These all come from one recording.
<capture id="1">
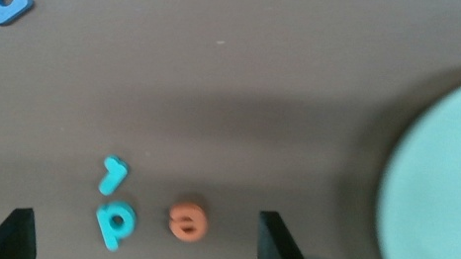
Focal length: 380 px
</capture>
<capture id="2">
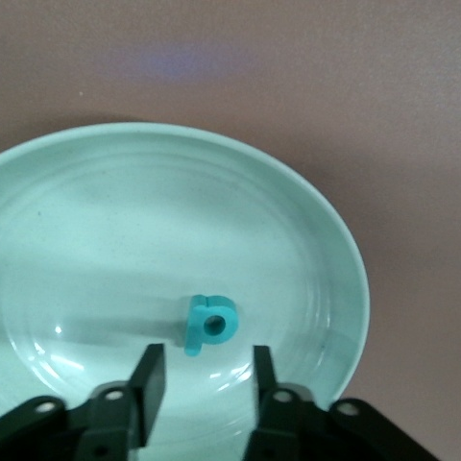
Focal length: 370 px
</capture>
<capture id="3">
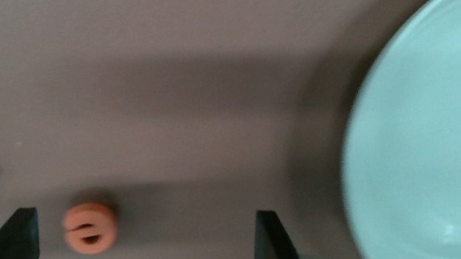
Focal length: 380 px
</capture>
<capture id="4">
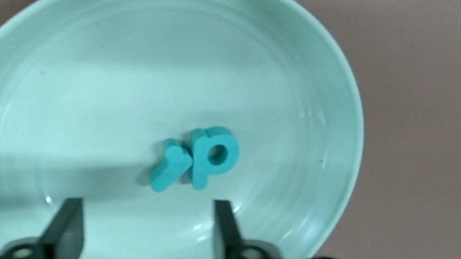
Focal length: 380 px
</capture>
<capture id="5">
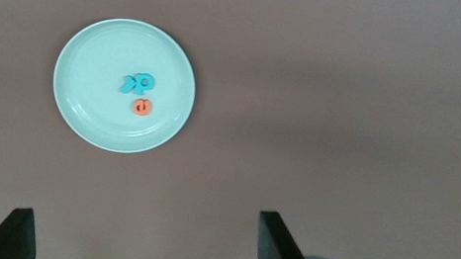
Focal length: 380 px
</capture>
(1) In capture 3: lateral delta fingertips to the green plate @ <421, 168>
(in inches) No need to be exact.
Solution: 6 inches right
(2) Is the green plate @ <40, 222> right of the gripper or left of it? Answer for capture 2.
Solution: left
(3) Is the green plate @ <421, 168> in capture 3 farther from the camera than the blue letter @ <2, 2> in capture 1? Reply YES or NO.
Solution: NO
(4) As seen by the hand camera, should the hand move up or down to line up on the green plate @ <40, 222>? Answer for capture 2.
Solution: up
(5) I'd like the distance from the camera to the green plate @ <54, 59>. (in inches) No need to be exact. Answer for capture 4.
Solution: 7 inches
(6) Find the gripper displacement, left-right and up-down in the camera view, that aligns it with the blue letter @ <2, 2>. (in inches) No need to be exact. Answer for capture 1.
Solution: 4 inches left, 4 inches up
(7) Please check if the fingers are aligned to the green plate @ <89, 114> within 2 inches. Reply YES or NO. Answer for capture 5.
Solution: NO
